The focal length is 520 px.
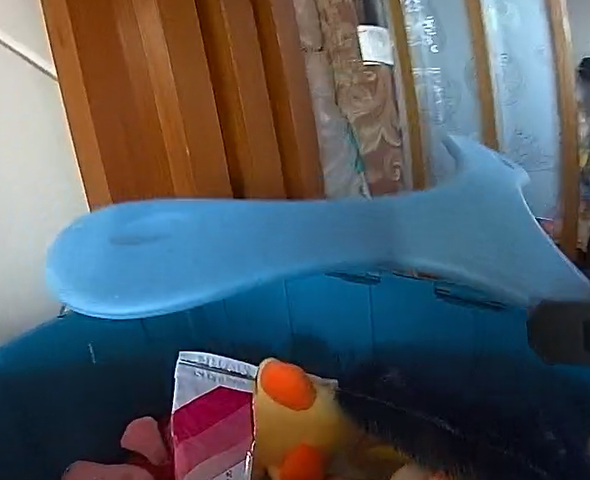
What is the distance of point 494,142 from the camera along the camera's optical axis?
1.259 metres

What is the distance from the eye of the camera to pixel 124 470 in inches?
18.03

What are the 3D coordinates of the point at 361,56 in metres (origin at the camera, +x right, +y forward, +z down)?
(0.159, 1.108, -0.418)

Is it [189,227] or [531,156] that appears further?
[531,156]

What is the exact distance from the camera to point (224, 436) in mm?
123

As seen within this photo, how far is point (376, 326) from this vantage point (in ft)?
1.510

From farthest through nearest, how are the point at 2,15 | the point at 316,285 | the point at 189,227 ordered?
1. the point at 2,15
2. the point at 316,285
3. the point at 189,227

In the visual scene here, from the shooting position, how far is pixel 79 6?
1.967ft

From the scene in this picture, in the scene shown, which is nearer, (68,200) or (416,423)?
(416,423)

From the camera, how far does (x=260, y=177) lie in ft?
2.826

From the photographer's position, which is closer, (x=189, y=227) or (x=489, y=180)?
(x=189, y=227)

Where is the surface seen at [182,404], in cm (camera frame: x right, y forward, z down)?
(-2.9, 12.8, 4.3)

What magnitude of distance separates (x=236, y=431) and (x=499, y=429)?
0.768ft

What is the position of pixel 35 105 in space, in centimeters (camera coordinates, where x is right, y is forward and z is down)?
(-36.0, 66.8, -21.5)

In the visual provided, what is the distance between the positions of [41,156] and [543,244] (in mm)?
689

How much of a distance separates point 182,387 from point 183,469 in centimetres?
2.5

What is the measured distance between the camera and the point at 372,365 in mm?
466

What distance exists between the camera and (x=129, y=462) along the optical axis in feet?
1.585

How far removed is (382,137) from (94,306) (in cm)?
108.5

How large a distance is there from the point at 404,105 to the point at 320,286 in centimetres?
90.9

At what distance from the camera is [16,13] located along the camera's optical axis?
0.627 meters

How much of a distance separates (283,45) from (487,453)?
79.4cm

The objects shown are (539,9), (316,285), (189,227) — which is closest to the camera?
(189,227)
